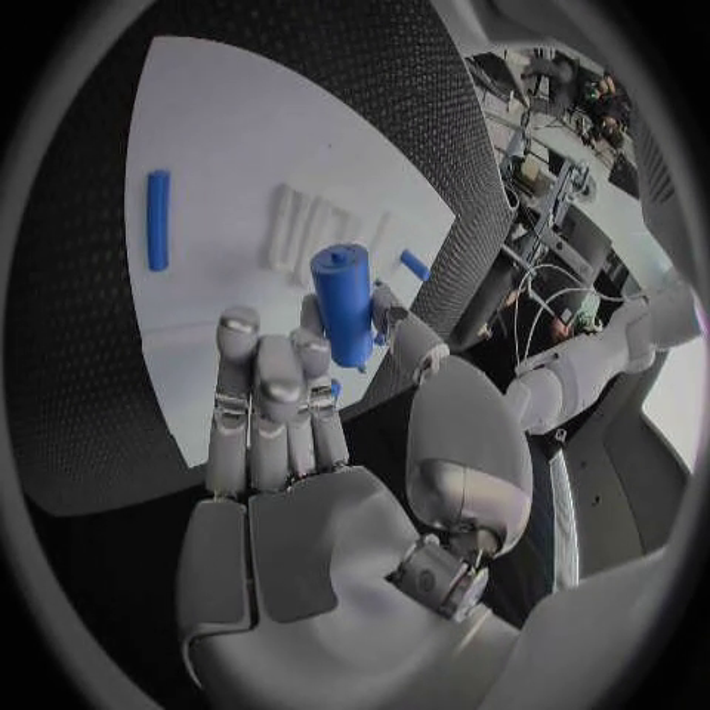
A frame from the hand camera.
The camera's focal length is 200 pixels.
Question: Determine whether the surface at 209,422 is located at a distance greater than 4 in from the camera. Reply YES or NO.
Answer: YES

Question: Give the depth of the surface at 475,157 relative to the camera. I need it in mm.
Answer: 211 mm

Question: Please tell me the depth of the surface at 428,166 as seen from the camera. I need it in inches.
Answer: 7 in

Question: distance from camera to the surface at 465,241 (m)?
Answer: 0.34 m

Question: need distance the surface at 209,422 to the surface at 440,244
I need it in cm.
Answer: 41 cm

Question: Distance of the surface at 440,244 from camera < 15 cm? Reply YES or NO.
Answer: NO

